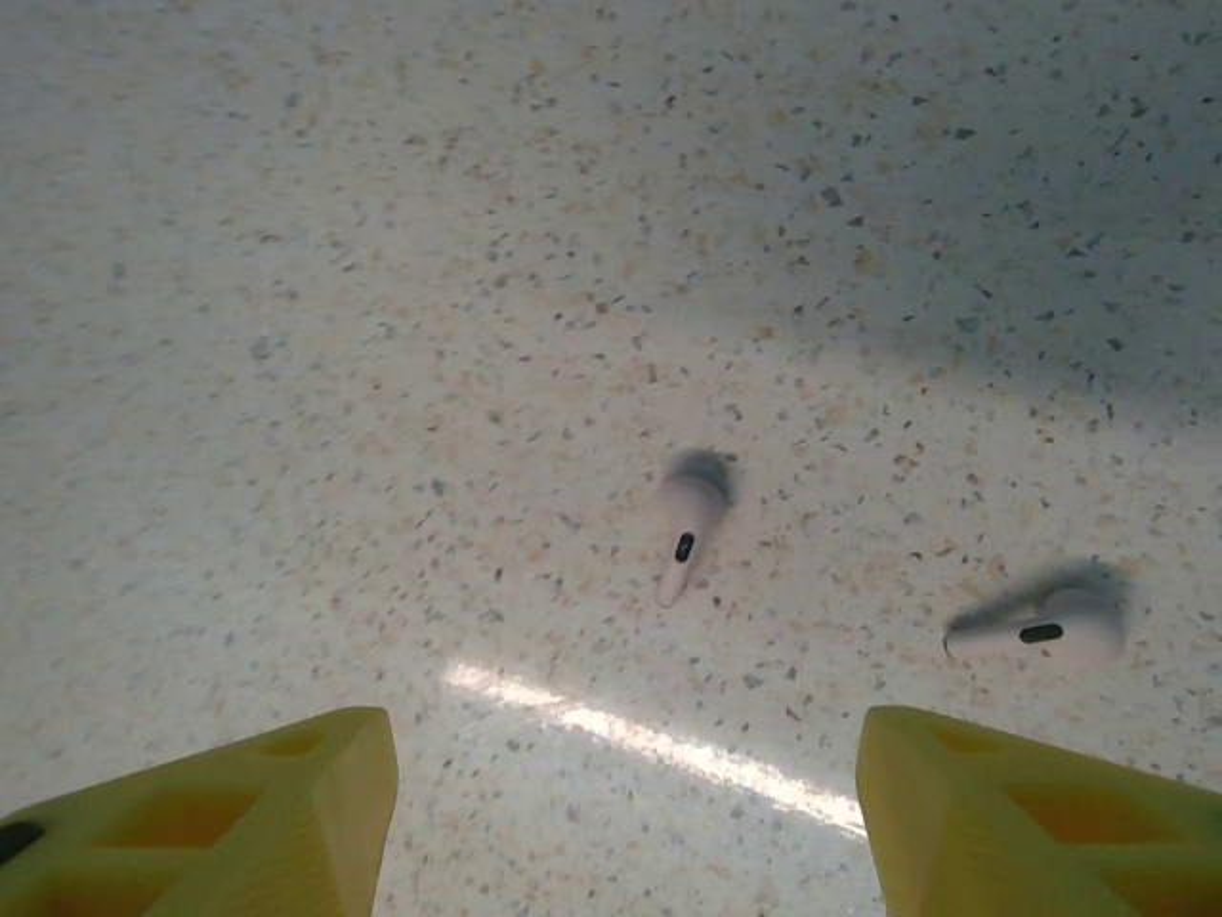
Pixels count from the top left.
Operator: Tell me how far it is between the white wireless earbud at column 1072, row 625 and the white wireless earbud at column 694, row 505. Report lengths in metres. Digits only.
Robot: 0.079
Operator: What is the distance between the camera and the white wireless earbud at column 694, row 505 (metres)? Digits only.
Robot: 0.170
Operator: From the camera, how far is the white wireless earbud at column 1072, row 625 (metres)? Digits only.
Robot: 0.144
